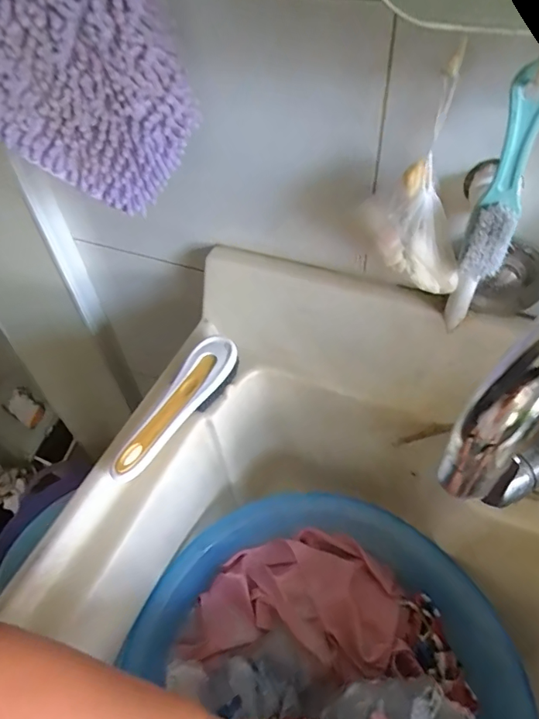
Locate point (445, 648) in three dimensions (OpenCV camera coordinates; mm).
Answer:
(178, 291, 481)

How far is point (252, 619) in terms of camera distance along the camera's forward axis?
519 mm

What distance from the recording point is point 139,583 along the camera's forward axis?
47.6 cm

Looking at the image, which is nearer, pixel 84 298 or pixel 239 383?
pixel 239 383

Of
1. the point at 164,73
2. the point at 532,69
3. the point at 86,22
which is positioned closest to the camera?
the point at 532,69

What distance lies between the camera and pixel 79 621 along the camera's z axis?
0.416m

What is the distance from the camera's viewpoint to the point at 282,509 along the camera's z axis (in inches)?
21.47

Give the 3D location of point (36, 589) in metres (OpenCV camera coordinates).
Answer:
(-0.200, 0.197, 0.408)

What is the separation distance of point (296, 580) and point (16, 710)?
33.1 cm

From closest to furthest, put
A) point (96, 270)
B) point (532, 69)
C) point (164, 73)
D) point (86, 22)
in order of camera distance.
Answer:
point (532, 69)
point (86, 22)
point (164, 73)
point (96, 270)

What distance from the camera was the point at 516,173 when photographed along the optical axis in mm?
344

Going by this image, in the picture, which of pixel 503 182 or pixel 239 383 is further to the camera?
pixel 239 383

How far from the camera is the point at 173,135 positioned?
0.416 m

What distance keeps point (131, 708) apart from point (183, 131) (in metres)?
0.432

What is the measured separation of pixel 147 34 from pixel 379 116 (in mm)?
193

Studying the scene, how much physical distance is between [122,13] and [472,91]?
0.883ft

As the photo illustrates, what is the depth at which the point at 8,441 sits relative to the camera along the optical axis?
4.045ft

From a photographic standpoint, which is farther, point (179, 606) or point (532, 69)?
point (179, 606)

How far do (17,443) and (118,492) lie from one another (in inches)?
37.38

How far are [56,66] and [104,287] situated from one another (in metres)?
0.408

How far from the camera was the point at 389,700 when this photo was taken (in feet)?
1.253

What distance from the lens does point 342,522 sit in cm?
54.8

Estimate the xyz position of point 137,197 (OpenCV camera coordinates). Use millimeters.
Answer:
(-124, -152, 447)
